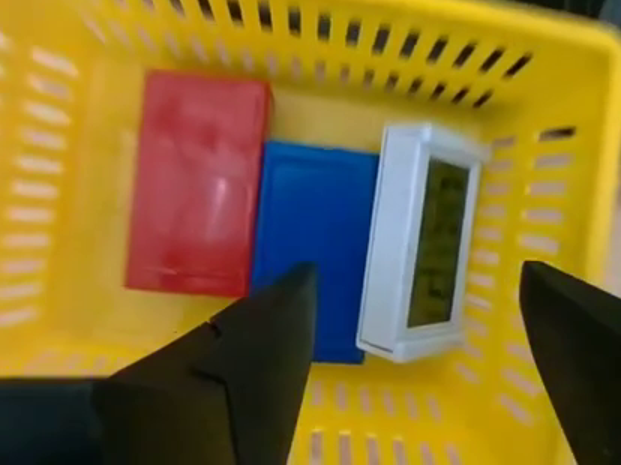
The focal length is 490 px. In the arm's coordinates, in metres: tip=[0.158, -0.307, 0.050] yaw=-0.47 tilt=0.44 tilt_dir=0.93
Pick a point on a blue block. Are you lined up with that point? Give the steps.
Blue block: pixel (317, 231)
Going straight down, the gripper lands at: (404, 271)
Gap right in the image ≈ -0.023 m
Gap up in the image ≈ 0.011 m
Image right, in the arm's axes = (cos(yaw), sin(yaw)) = (cos(-0.47), sin(-0.47)) = (0.892, -0.453)
Image up, in the arm's axes = (-sin(yaw), cos(yaw)) = (0.453, 0.892)
Move = gap right × image right + gap up × image up = -0.023 × (0.892, -0.453) + 0.011 × (0.453, 0.892) = (-0.016, 0.020) m
New position = tip + move = (0.158, -0.307) + (-0.016, 0.020) = (0.142, -0.287) m
Length of the move = √((-0.016)² + 0.020²) = 0.026 m
Lined up (within 0.02 m)? 0.026 ≥ 0.02, so no
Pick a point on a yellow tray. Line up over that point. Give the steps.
Yellow tray: pixel (338, 0)
Going straight down, the gripper lands at: (404, 271)
Gap right in the image ≈ -0.019 m
Gap up in the image ≈ 0.061 m
Image right, in the arm's axes = (cos(yaw), sin(yaw)) = (cos(-0.47), sin(-0.47)) = (0.892, -0.453)
Image up, in the arm's axes = (-sin(yaw), cos(yaw)) = (0.453, 0.892)
Move = gap right × image right + gap up × image up = -0.019 × (0.892, -0.453) + 0.061 × (0.453, 0.892) = (0.011, 0.063) m
New position = tip + move = (0.158, -0.307) + (0.011, 0.063) = (0.169, -0.244) m
Length of the move = √(0.011² + 0.063²) = 0.064 m
Lined up before the move (within 0.02 m)? 0.064 ≥ 0.02, so no
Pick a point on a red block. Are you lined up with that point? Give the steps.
Red block: pixel (197, 182)
Going straight down, the gripper lands at: (404, 271)
Gap right in the image ≈ -0.057 m
Gap up in the image ≈ 0.024 m
Image right, in the arm's axes = (cos(yaw), sin(yaw)) = (cos(-0.47), sin(-0.47)) = (0.892, -0.453)
Image up, in the arm's axes = (-sin(yaw), cos(yaw)) = (0.453, 0.892)
Move = gap right × image right + gap up × image up = -0.057 × (0.892, -0.453) + 0.024 × (0.453, 0.892) = (-0.040, 0.047) m
New position = tip + move = (0.158, -0.307) + (-0.040, 0.047) = (0.118, -0.260) m
Length of the move = √((-0.040)² + 0.047²) = 0.062 m
Lined up (within 0.02 m)? 0.062 ≥ 0.02, so no
